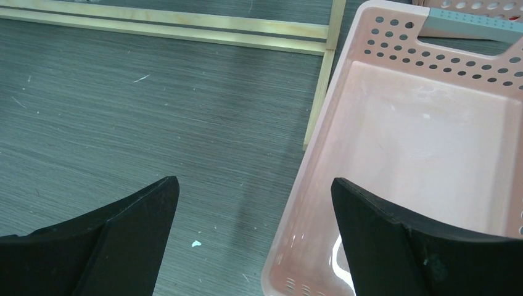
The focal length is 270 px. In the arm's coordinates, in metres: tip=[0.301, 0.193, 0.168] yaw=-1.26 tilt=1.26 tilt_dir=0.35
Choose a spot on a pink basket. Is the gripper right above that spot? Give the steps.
Pink basket: pixel (418, 135)
Going straight down, the gripper lands at: (275, 219)
Gap right in the image ≈ 0.164 m
Gap up in the image ≈ 0.086 m
Image right, in the arm's axes = (cos(yaw), sin(yaw)) = (cos(-1.26), sin(-1.26)) = (0.306, -0.952)
Image up, in the arm's axes = (-sin(yaw), cos(yaw)) = (0.952, 0.306)
Move = gap right × image right + gap up × image up = 0.164 × (0.306, -0.952) + 0.086 × (0.952, 0.306) = (0.132, -0.130) m
New position = tip + move = (0.301, 0.193) + (0.132, -0.130) = (0.433, 0.063) m
Distance to move = √(0.132² + (-0.130)²) = 0.185 m
Lined up (within 0.02 m)? 0.185 ≥ 0.02, so no
